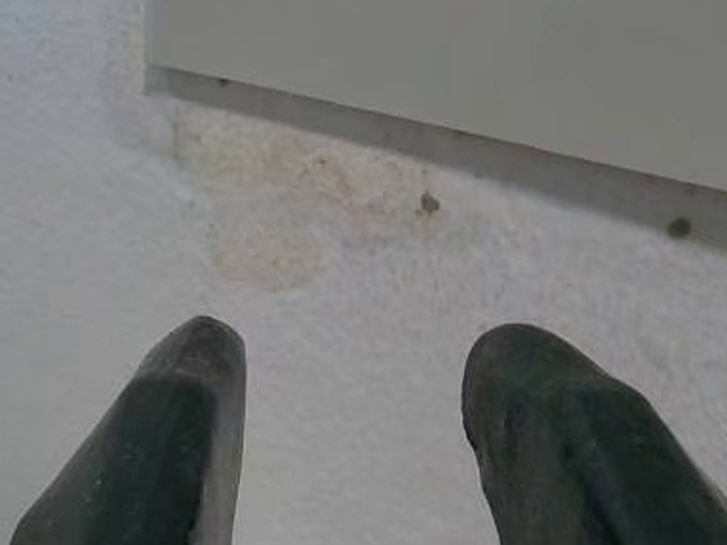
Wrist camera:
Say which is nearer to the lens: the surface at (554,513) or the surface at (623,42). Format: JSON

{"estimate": "surface at (554,513)"}

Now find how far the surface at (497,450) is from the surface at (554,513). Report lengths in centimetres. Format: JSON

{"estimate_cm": 1.7}

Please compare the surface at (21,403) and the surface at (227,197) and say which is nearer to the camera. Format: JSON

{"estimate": "surface at (227,197)"}

